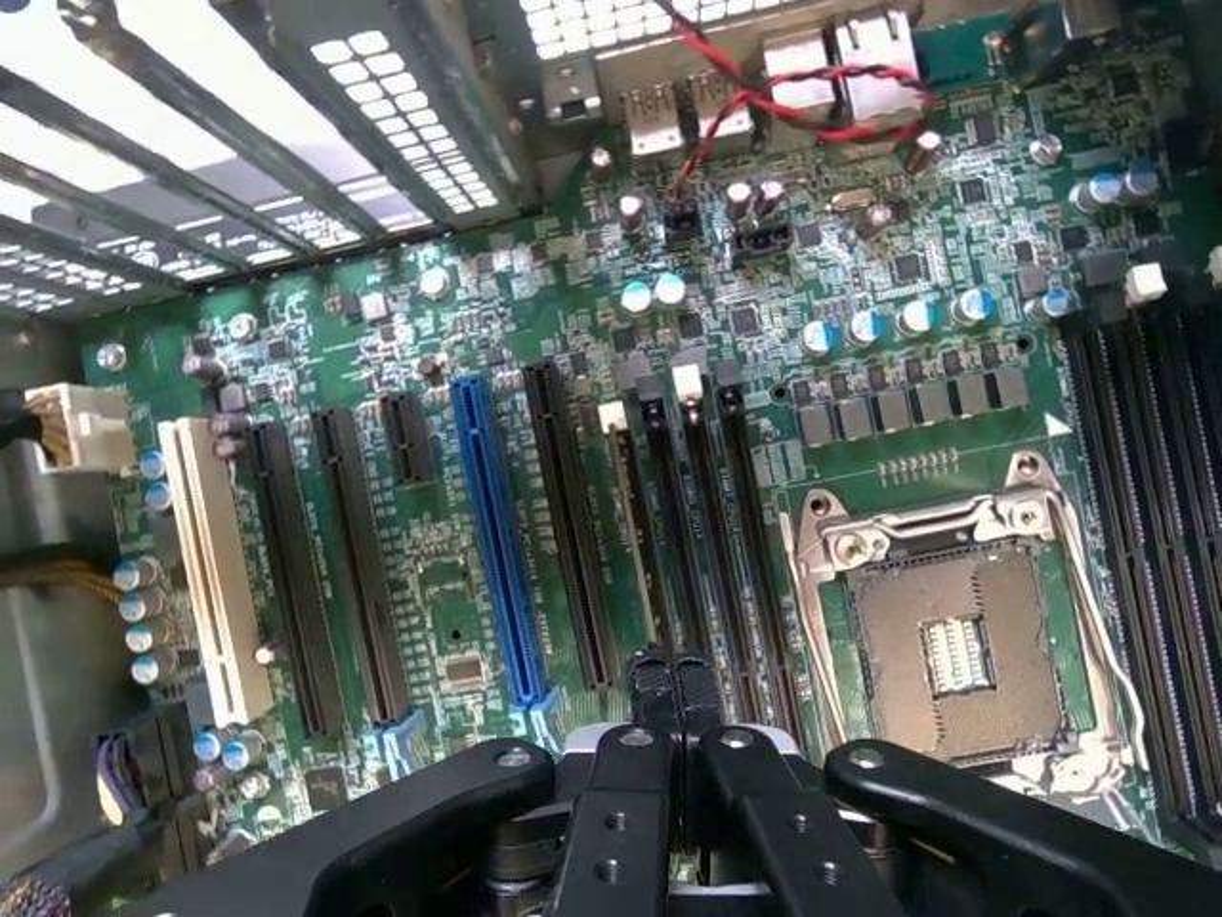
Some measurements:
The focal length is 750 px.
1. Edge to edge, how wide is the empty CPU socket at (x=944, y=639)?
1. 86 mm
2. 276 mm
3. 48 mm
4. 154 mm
3
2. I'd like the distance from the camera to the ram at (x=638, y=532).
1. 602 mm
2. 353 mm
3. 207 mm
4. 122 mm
3
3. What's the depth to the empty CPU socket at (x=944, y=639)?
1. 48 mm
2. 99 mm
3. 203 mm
3
